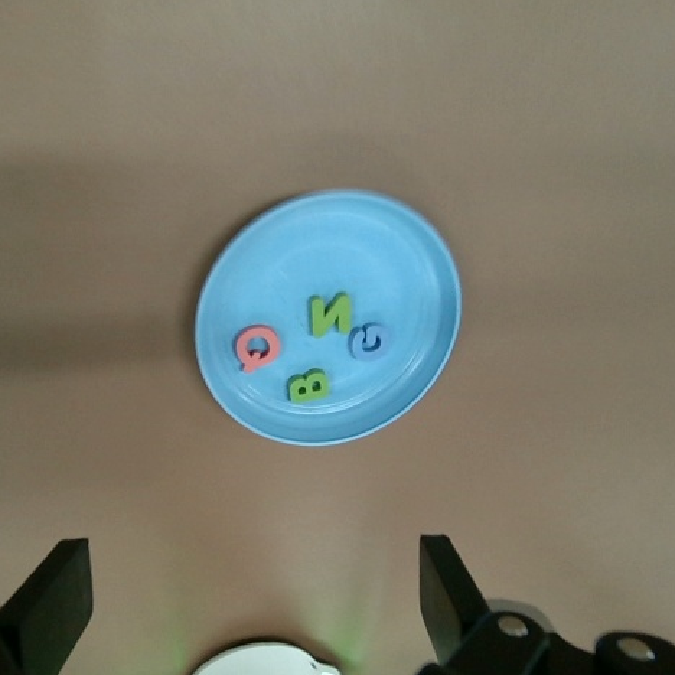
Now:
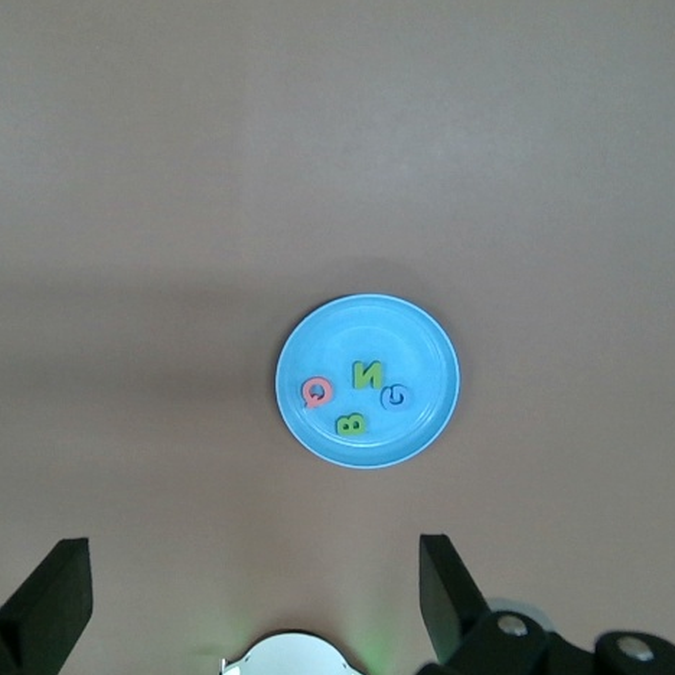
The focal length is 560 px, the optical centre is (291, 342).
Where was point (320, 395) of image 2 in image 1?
[263, 352]
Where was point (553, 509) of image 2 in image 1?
[556, 452]
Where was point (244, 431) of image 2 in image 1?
[153, 415]
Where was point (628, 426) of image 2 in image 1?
[648, 343]
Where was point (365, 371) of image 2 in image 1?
[327, 309]
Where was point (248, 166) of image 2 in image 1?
out of view
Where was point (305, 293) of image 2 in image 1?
[227, 196]
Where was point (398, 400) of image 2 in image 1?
[374, 344]
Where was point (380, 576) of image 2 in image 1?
[352, 563]
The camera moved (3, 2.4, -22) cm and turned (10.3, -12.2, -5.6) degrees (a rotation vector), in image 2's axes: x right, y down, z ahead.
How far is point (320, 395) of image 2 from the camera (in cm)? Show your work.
Same point in image 1: (263, 352)
Lens distortion: small
With the camera's turn undone = (263, 352) rotated by (-10.3, 12.2, 5.6) degrees = (378, 458)
Shift in y = 458 − 395 = 63 px
Pixels from centre = 458 − 342 = 116 px
Depth = (focal length × move down − pixels from centre × move ahead) ÷ shift = (560 × 2.4 − 116 × (-22)) ÷ 63 = (1344 − (-2552)) ÷ 63 = 3896 ÷ 63 = 61.8 cm
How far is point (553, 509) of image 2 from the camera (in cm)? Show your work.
Same point in image 1: (556, 452)
Lens distortion: small
With the camera's turn undone = (556, 452) rotated by (-10.3, 12.2, 5.6) degrees = (724, 625)
Shift in x = 724 − 553 = 171 px
Pixels from centre = 724 − 291 = 433 px
Depth = (focal length × move right − pixels from centre × move ahead) ÷ shift = (560 × 3 − 433 × (-22)) ÷ 171 = (1680 − (-9526)) ÷ 171 = 11206 ÷ 171 = 65.5 cm
